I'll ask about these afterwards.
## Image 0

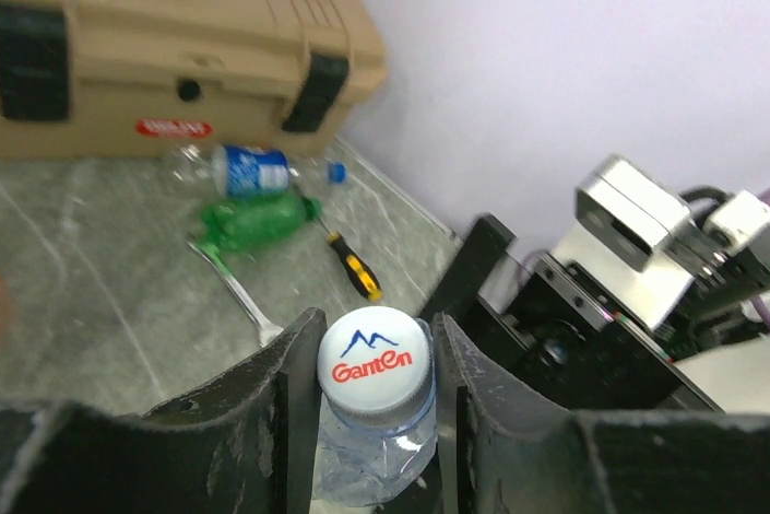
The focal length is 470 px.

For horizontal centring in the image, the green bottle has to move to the right.
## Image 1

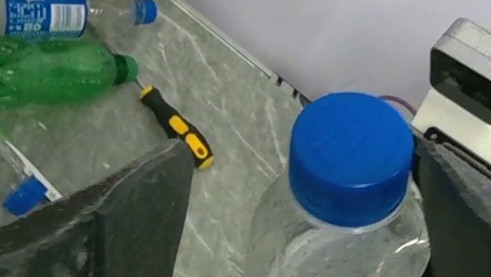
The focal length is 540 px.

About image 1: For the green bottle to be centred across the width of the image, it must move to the right.
